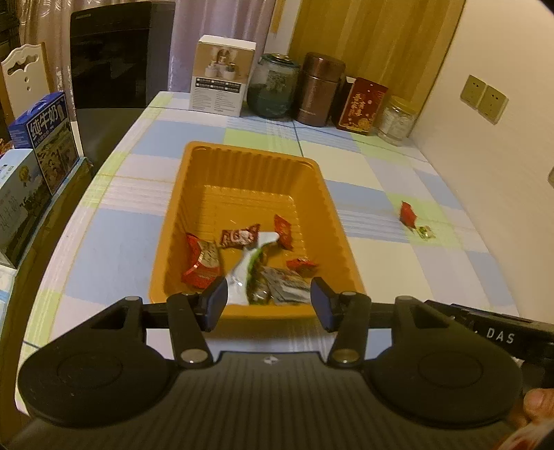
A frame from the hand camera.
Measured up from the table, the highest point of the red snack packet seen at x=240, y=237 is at 2.7 centimeters.
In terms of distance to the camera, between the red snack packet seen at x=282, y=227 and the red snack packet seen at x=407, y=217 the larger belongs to the red snack packet seen at x=407, y=217.
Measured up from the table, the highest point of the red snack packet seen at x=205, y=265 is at 3.6 centimeters.
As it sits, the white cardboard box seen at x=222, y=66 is 18.4 centimeters tall.
